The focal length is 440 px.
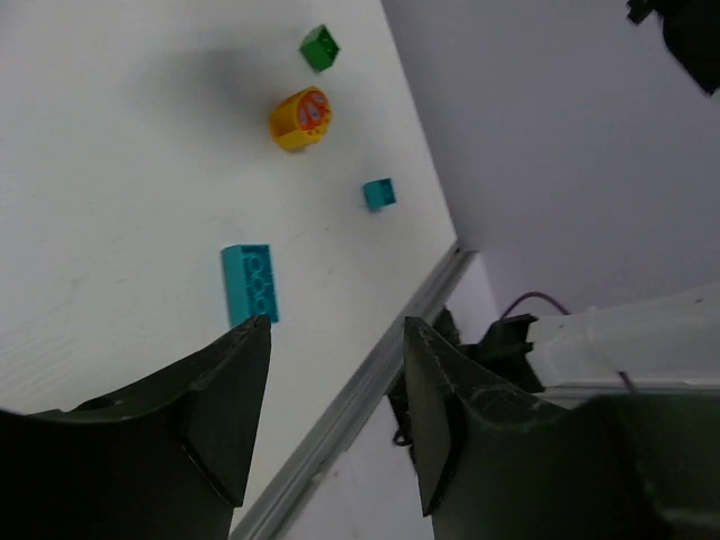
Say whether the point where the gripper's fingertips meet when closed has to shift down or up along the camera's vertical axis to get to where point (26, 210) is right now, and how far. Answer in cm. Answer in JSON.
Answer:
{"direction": "up", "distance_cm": 5.1}

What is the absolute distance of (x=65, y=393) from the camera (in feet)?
0.800

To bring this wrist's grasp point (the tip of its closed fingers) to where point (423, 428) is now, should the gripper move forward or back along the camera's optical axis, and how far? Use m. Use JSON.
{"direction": "back", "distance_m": 0.046}

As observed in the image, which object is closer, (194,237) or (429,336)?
(429,336)

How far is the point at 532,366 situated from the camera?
18.48 inches

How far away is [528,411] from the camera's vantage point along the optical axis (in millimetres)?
70

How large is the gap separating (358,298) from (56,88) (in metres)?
0.321

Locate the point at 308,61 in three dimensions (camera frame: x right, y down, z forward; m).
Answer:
(-0.045, -0.223, 0.460)

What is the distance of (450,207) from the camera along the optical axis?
77.7cm

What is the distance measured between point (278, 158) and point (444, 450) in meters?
0.367

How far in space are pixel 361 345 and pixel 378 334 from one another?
0.037 metres

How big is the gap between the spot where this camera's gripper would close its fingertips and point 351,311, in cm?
32.4

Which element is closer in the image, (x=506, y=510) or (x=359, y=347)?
(x=506, y=510)

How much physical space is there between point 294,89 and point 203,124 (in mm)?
130

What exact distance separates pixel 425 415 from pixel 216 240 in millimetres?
274

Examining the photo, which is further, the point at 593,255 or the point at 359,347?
the point at 593,255

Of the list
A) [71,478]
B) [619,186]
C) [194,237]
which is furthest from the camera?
[619,186]

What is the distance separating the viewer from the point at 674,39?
0.867 ft

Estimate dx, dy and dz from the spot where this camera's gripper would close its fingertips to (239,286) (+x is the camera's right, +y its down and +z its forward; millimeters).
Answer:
(-80, -8, 185)

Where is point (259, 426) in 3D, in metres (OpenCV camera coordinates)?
(-0.074, 0.122, 0.353)

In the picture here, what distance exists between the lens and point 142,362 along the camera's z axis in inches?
11.07

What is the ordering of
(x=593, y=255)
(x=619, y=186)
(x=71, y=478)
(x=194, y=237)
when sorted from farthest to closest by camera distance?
1. (x=593, y=255)
2. (x=619, y=186)
3. (x=194, y=237)
4. (x=71, y=478)

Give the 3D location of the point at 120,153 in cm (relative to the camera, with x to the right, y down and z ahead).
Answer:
(-15.1, -7.9, 28.7)

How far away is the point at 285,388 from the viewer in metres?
0.381

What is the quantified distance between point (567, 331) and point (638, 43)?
1.299 ft

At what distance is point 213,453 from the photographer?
3.54 inches

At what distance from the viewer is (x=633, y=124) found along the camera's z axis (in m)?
0.598
